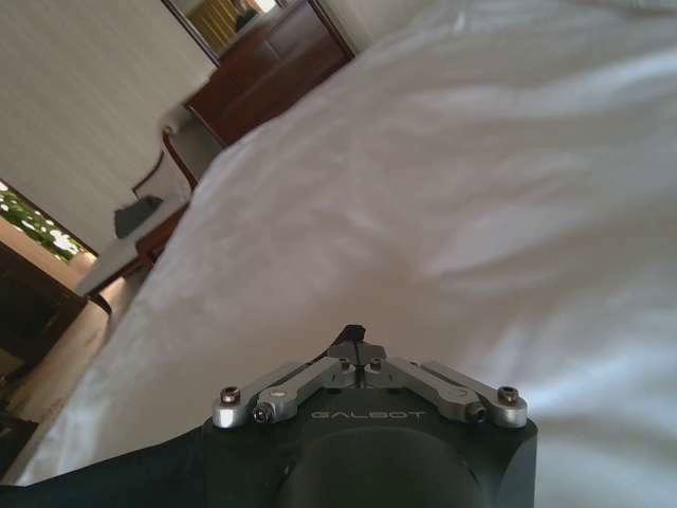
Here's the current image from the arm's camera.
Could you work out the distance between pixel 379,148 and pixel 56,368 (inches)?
Close to 156.9 in.
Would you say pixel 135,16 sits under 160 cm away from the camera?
nope
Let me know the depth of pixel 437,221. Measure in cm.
Maybe 43.8 cm.
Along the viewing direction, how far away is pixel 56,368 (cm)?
Somewhere near 356.0 cm.
